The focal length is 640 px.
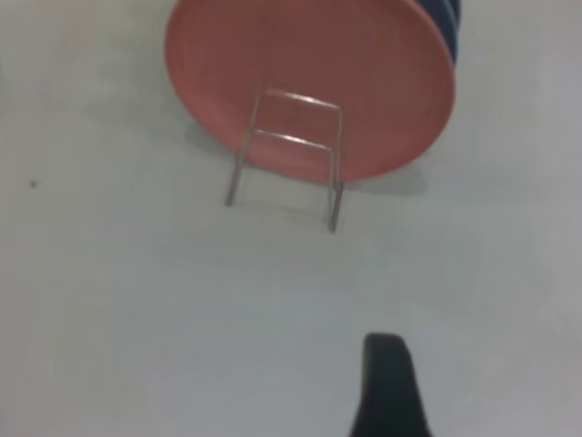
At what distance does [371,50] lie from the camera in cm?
43.5

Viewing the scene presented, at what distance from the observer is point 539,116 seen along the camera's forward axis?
579 mm

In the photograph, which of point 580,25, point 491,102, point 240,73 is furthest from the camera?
point 580,25

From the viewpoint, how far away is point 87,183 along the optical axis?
20.02 inches

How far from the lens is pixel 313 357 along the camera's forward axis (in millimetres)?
454

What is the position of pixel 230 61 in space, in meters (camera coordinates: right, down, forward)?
(-0.045, -0.118, 0.477)

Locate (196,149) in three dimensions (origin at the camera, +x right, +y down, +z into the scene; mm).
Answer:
(-79, -58, 533)

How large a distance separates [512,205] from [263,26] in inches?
9.90

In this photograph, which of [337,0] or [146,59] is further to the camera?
[146,59]

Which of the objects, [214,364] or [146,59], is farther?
[146,59]

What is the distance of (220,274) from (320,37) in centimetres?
18.6

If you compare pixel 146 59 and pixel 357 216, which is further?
pixel 146 59

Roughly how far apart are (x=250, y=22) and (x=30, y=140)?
21.7 centimetres

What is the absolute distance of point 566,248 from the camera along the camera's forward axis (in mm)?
515

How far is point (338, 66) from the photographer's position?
45.8cm

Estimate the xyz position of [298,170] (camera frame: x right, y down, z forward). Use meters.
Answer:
(0.006, -0.040, 0.521)

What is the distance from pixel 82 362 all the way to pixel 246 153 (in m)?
0.204

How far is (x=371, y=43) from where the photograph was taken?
429 millimetres

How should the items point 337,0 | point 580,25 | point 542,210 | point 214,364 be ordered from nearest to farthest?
point 337,0 < point 214,364 < point 542,210 < point 580,25

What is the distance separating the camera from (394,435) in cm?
9.0

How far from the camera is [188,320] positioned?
1.508ft

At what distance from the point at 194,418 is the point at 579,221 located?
0.341 m

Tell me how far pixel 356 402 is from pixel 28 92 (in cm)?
37.4
